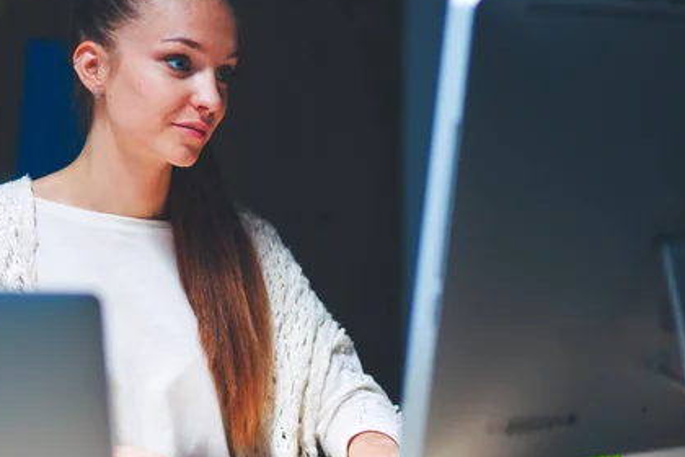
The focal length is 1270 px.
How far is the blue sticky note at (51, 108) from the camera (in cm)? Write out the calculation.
Endpoints: (57, 40), (45, 175)
Physical size ~ 24.4 cm
Size in pixels = sqrt((57 - 45)**2 + (175 - 40)**2) = 136 px
Depth = focal length * physical size / size in pixels = 1270 * 24.4 / 136 = 227.9 cm
